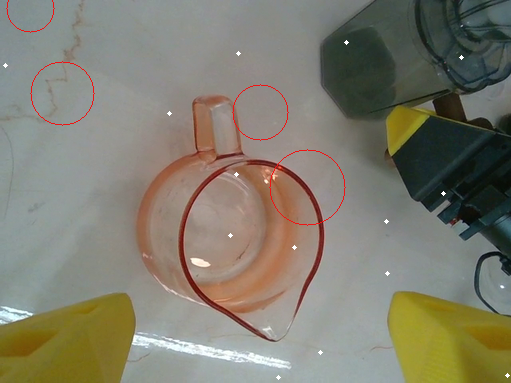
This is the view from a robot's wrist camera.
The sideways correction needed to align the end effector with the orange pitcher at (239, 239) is 0.6 inches to the left.
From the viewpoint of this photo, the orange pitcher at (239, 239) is 9.3 inches away.
